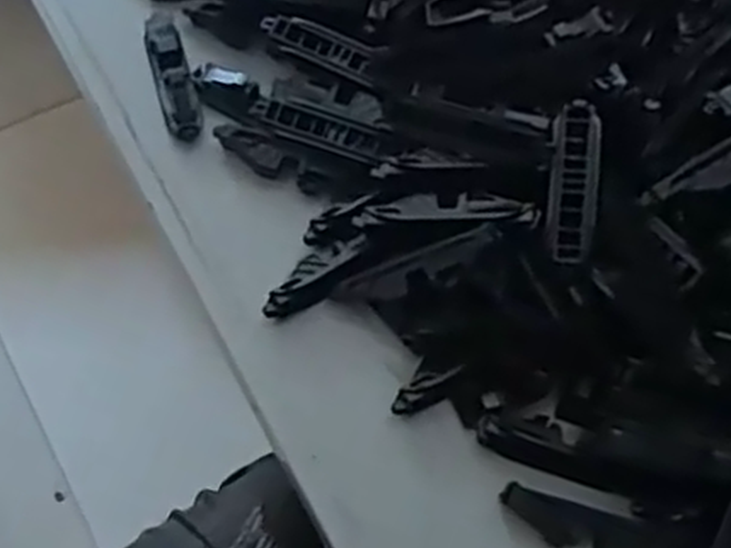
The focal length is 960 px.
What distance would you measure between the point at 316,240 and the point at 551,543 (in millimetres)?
180

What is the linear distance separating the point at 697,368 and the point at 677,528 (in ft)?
0.230

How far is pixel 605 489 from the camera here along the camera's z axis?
45.2cm

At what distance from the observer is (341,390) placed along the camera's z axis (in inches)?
18.43

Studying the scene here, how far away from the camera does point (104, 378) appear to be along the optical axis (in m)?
1.075

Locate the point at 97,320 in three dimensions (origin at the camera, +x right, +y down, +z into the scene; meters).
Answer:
(-0.317, 0.054, 1.099)

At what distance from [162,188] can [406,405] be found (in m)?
0.173

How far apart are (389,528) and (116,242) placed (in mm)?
769

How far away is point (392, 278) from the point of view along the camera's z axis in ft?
1.536

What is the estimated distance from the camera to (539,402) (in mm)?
473

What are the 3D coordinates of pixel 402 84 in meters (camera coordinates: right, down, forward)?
(0.014, -0.093, 0.502)

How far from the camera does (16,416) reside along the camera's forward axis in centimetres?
102.2

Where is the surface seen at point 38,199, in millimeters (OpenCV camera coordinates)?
(-394, -92, 1119)

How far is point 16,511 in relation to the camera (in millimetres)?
964

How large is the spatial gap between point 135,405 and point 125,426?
0.028 m

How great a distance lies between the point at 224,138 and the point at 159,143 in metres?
0.039

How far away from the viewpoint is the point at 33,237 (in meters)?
1.113

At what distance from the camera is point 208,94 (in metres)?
0.523
